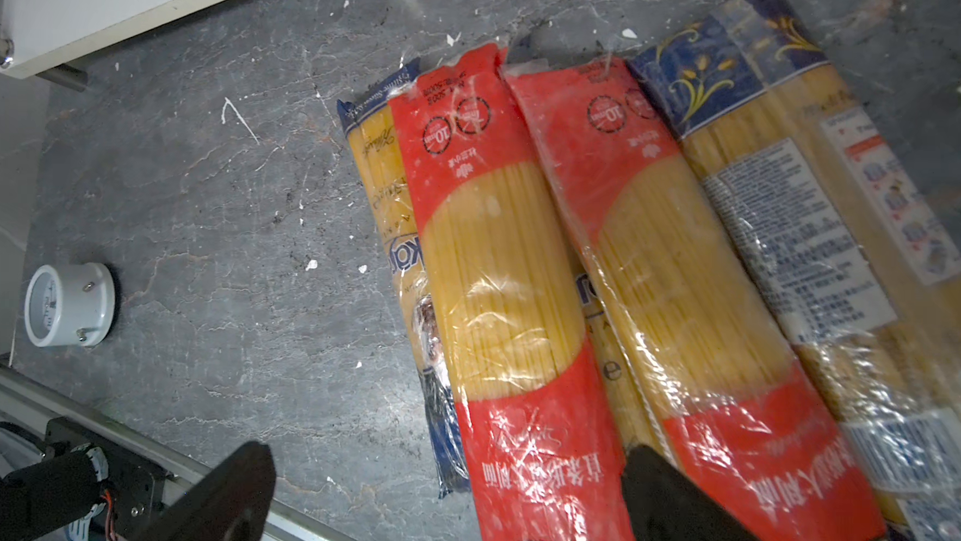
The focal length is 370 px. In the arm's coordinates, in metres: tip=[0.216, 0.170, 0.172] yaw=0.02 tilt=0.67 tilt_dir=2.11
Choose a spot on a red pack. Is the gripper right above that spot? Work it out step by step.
Red pack: at (541, 440)
Spot straight below the gripper: (516, 375)
Gap right in the picture ~ 0.012 m
Gap up in the picture ~ -0.027 m
Picture right, in the arm's axes = (cos(yaw), sin(yaw)) = (cos(0.02), sin(0.02)) = (1.000, 0.020)
Picture up, in the arm's axes = (-sin(yaw), cos(yaw)) = (-0.020, 1.000)
Move = gap right * picture right + gap up * picture up = 0.012 * (1.000, 0.020) + (-0.027) * (-0.020, 1.000) = (0.013, -0.027) m
New position = tip + move = (0.216, 0.170) + (0.013, -0.027) = (0.229, 0.143) m
Distance to move = sqrt(0.013**2 + (-0.027)**2) = 0.030 m
Lined up (within 0.02 m)? 0.030 >= 0.02, so no
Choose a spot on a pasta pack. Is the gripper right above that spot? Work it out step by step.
Pasta pack: at (758, 444)
Spot straight below the gripper: (516, 375)
Gap right in the picture ~ 0.104 m
Gap up in the picture ~ -0.022 m
Picture right, in the arm's axes = (cos(yaw), sin(yaw)) = (cos(0.02), sin(0.02)) = (1.000, 0.020)
Picture up, in the arm's axes = (-sin(yaw), cos(yaw)) = (-0.020, 1.000)
Move = gap right * picture right + gap up * picture up = 0.104 * (1.000, 0.020) + (-0.022) * (-0.020, 1.000) = (0.104, -0.020) m
New position = tip + move = (0.216, 0.170) + (0.104, -0.020) = (0.320, 0.150) m
Distance to move = sqrt(0.104**2 + (-0.020)**2) = 0.106 m
Lined up (within 0.02 m)? 0.106 >= 0.02, so no
